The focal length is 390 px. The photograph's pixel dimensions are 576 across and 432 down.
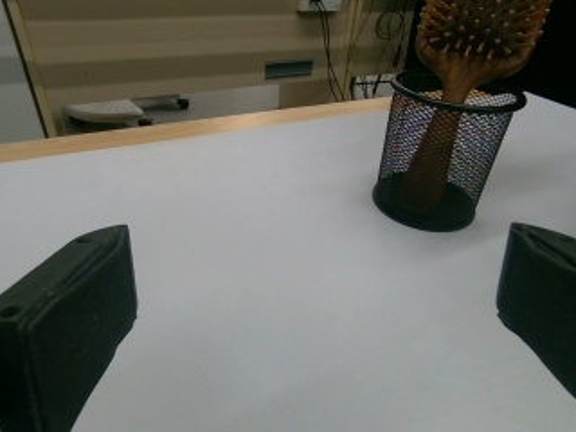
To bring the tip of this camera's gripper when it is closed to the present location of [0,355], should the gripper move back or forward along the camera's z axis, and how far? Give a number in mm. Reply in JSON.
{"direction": "back", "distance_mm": 58}

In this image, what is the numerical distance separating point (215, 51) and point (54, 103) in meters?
0.56

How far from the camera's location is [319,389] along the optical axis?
183 mm

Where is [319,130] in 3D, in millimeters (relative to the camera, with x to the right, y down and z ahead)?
(35, -97, 443)

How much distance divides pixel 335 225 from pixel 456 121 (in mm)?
107

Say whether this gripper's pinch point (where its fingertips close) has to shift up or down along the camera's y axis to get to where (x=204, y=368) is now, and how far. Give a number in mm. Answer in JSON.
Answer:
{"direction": "down", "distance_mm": 67}

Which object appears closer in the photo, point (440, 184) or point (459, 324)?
point (459, 324)

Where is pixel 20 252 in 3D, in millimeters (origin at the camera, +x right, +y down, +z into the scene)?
(-172, 24, 242)

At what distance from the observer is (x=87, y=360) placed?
0.07 m

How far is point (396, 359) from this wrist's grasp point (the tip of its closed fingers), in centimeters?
12.0

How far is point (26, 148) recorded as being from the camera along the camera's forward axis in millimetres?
396

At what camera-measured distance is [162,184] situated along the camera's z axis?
0.33 m

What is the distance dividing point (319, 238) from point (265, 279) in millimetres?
59

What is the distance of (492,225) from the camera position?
1.013 feet

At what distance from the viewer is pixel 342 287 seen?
0.24 metres

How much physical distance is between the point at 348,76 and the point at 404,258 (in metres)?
1.54

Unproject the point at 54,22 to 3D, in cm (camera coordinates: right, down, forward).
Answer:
(-68.3, -56.7, 110.4)

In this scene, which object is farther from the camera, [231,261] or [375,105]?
[375,105]

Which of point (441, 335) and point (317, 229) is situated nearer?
point (441, 335)

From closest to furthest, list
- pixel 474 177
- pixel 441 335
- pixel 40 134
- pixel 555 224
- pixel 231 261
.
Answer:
pixel 441 335
pixel 231 261
pixel 474 177
pixel 555 224
pixel 40 134

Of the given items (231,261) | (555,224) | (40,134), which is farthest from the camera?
(40,134)

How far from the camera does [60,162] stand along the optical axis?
343 mm

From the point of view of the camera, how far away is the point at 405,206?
0.975 feet

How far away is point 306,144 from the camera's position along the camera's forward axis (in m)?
0.41

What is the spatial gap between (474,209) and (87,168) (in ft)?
1.06

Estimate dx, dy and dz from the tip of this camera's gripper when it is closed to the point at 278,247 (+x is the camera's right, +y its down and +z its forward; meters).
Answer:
(-0.013, 0.015, 0.154)

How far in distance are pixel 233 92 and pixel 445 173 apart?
2.19 metres
